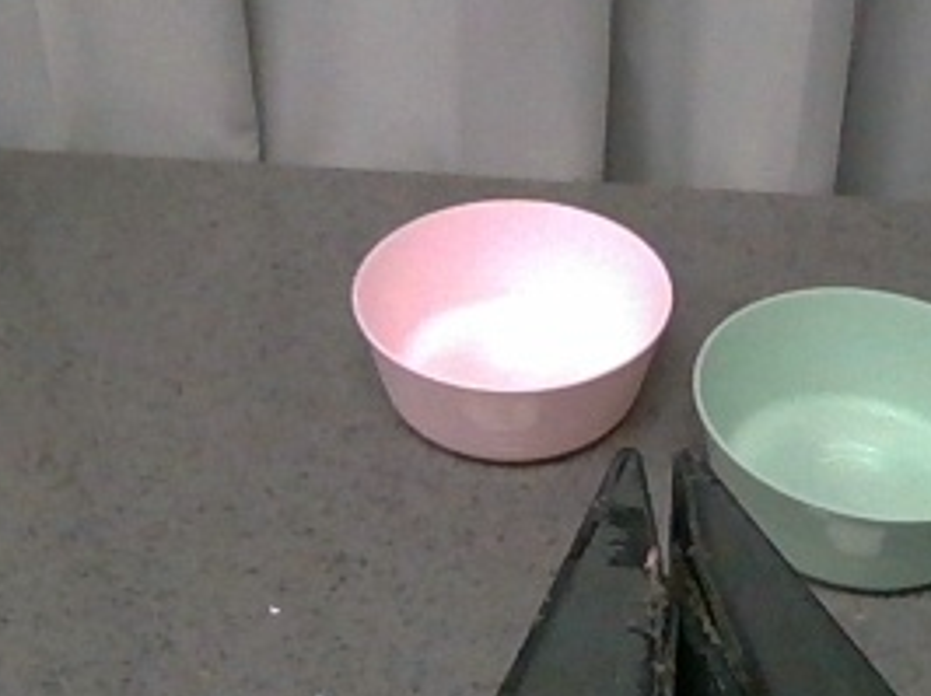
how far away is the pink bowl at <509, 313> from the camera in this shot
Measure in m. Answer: 0.58 metres
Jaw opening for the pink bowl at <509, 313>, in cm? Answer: 11 centimetres
